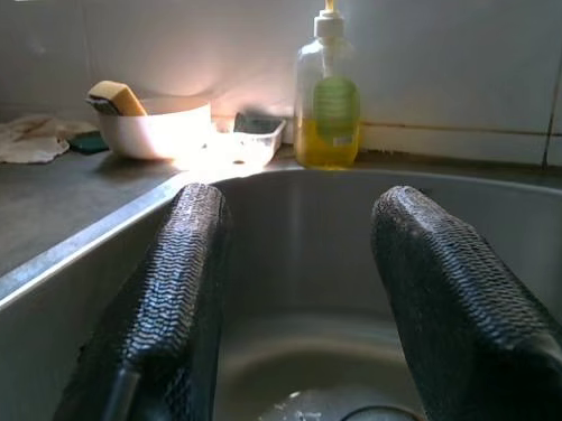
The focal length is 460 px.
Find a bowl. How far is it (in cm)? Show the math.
Pixel: (175, 128)
Edge pixels: (100, 128), (210, 128)
Size in the image = 210 - 100 = 110 px
Real size ~ 12.3 cm
Distance from the camera = focal length * real size / size in the image = 460 * 12.3 / 110 = 51.4 cm
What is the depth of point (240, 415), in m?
0.427
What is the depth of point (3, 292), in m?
0.267
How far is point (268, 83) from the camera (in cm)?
55.1
